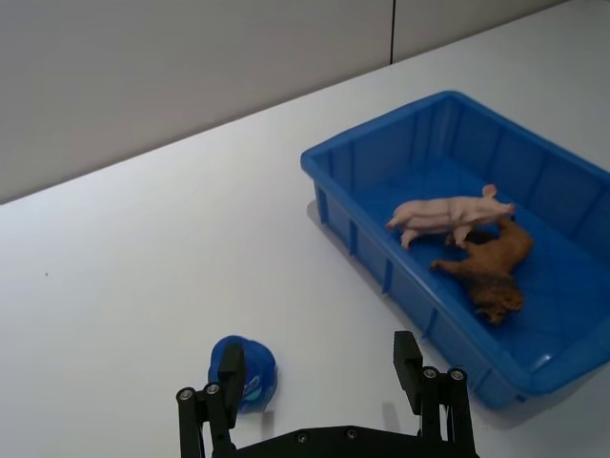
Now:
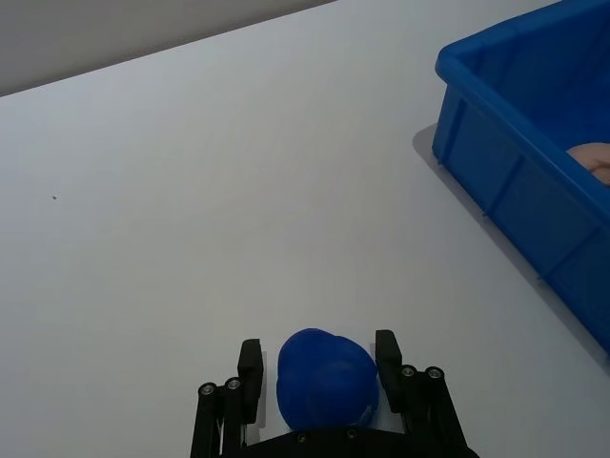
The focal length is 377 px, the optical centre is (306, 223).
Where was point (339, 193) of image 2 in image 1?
[254, 250]
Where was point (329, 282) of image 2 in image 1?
[244, 311]
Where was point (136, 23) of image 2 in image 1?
[109, 141]
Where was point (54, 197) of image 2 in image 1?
[46, 274]
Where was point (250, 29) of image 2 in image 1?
[194, 138]
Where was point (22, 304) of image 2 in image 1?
[26, 349]
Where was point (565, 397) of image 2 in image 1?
[396, 367]
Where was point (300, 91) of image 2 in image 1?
[230, 181]
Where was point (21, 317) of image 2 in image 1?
[25, 358]
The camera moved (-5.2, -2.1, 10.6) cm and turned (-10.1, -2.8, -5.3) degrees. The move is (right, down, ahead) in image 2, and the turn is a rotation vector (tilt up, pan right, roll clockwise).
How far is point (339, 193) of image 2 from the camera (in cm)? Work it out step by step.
Same point in image 1: (254, 250)
Lens distortion: small
Without the rotation = (254, 250) rotated by (10.1, 2.8, 5.3) degrees = (273, 179)
Shift in x = 273 - 339 = -66 px
Pixels from centre = 273 - 306 = -33 px
Depth = (focal length · move right - pixels from centre · move ahead) / shift = (377 · (-5.2) - (-33) · 10.6) / (-66) = (-1960.4 - (-349.8)) / (-66) = -1610.6 / (-66) = 24.4 cm
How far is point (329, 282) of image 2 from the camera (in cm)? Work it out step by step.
Same point in image 1: (244, 311)
Lens distortion: small
Without the rotation = (244, 311) rotated by (10.1, 2.8, 5.3) degrees = (259, 238)
Shift in x = 259 - 329 = -70 px
Pixels from centre = 259 - 306 = -47 px
Depth = (focal length · move right - pixels from centre · move ahead) / shift = (377 · (-5.2) - (-47) · 10.6) / (-70) = (-1960.4 - (-498.2)) / (-70) = -1462.2 / (-70) = 20.9 cm
